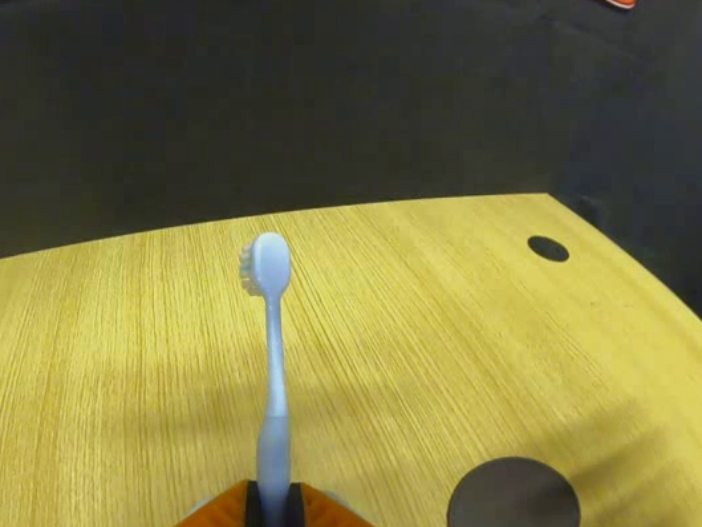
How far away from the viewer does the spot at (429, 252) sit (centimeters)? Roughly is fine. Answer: 50 cm.
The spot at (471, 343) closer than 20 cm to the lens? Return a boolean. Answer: False
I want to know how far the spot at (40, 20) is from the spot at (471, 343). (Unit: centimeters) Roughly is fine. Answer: 54 cm.
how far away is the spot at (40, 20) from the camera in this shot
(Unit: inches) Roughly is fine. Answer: 10 in.
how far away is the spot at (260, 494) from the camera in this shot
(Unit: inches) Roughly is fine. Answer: 5 in.
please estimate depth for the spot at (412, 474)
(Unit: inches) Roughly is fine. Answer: 10 in.
